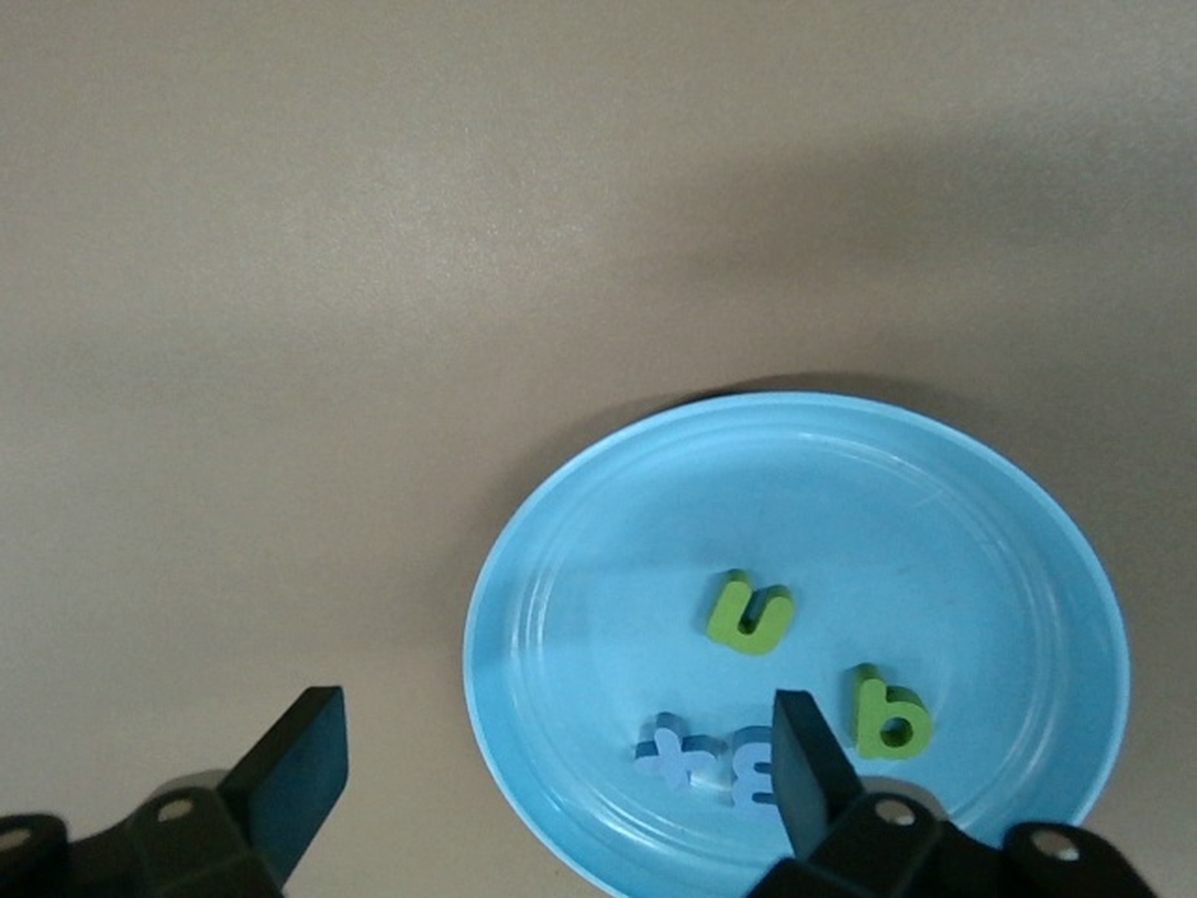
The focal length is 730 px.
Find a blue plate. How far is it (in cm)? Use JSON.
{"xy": [932, 569], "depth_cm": 22.7}
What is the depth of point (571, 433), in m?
0.24
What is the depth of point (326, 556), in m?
0.26
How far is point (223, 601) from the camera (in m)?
0.28
